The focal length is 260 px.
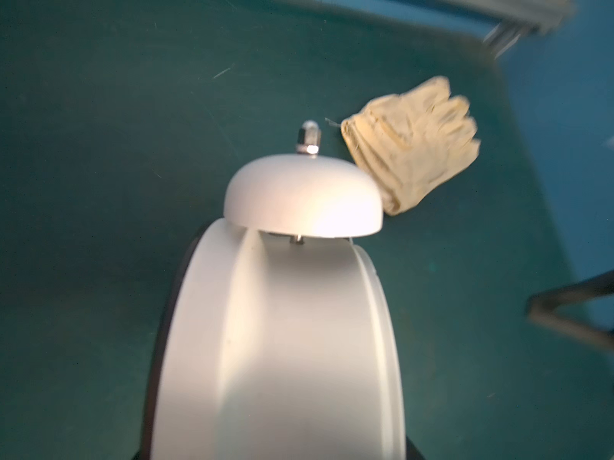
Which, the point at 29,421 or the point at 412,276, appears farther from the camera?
the point at 412,276

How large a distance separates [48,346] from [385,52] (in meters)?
0.497

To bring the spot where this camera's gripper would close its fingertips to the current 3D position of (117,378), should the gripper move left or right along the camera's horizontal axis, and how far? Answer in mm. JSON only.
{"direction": "left", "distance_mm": 132}

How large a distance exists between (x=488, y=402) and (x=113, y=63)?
21.42 inches

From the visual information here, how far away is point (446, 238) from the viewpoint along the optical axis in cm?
37.2

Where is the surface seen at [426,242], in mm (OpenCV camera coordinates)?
(154, 17, 354)

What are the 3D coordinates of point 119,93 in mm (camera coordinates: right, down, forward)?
(-167, -113, 222)

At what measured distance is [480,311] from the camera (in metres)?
0.369

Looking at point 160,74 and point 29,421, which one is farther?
point 160,74

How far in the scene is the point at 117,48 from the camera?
23.1 cm

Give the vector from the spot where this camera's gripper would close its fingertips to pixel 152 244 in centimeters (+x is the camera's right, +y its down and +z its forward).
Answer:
(-12.2, -4.4, 11.4)

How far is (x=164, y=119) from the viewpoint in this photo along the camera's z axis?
0.771ft

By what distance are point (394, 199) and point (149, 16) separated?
31.5 cm

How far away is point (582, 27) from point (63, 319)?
2.518 feet

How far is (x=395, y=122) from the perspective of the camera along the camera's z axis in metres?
0.357

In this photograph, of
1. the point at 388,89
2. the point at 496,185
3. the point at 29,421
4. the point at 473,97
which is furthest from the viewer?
the point at 473,97

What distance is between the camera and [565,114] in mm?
493

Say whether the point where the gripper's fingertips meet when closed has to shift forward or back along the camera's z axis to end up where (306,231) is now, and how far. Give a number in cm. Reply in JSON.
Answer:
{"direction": "back", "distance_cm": 1.8}

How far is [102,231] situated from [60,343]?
8.1cm

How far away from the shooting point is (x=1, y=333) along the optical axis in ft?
0.494

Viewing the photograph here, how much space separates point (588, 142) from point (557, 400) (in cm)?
38.5

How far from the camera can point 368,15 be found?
1.331 ft

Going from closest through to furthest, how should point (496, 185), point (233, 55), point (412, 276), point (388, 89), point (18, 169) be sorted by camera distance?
point (18, 169), point (233, 55), point (412, 276), point (388, 89), point (496, 185)

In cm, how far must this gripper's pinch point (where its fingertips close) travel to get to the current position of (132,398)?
16.0

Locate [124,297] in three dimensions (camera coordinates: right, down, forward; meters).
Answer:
(-0.144, 0.050, 0.187)

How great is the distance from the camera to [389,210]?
1.061 feet

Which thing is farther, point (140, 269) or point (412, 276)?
point (412, 276)
